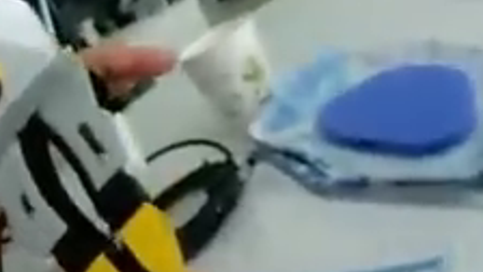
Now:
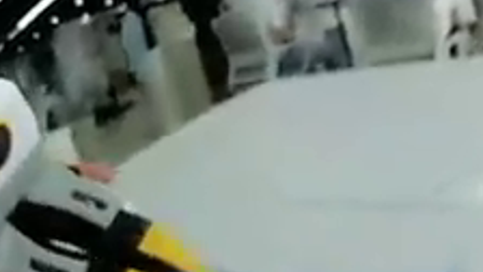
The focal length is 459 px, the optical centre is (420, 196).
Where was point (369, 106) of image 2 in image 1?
out of view
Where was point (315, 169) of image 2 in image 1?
out of view
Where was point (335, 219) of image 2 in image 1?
out of view
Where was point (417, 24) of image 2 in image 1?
out of view
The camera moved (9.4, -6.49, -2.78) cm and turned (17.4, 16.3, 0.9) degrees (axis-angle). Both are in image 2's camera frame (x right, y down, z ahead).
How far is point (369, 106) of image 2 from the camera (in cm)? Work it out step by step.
In image 1: out of view, so can't triangulate
Depth ≈ 73.1 cm
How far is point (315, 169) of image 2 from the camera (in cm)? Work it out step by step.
In image 1: out of view, so can't triangulate
Depth ≈ 53.4 cm
